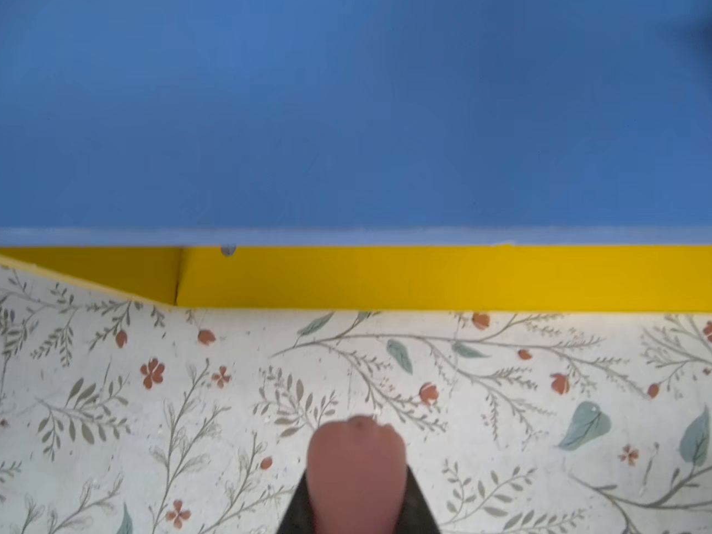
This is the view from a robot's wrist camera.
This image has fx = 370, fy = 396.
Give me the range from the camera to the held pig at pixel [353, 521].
about 7.5 cm
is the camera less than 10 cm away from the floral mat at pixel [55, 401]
nope
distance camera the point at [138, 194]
about 10.3 cm
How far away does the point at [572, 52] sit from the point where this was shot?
about 10.4 cm
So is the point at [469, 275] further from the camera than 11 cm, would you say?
yep
